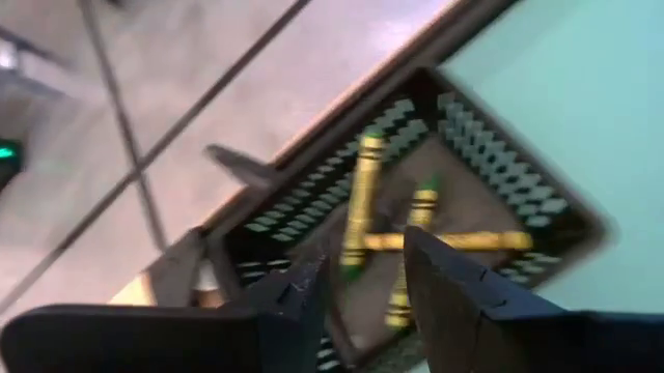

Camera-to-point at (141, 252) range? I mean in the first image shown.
Approx. 1.59 m.

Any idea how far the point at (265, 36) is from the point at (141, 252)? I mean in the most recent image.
Approx. 1.17 m.

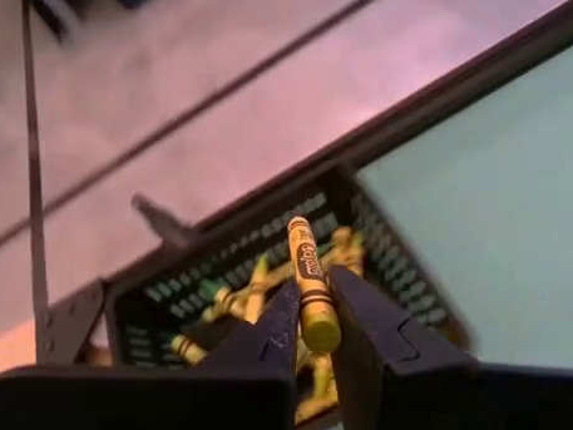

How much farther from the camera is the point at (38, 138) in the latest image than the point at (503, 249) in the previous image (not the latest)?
1.76 m.

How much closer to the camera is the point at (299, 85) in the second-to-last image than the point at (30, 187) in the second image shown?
0.38 m.

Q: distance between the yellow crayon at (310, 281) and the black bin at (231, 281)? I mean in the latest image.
Approx. 0.16 m.

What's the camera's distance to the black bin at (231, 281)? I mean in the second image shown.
Approx. 0.25 m.

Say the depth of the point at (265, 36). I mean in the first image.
Approx. 1.54 m.

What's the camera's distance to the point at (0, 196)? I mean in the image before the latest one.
Approx. 2.45 m.

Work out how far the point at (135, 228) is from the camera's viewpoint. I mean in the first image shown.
Approx. 1.65 m.

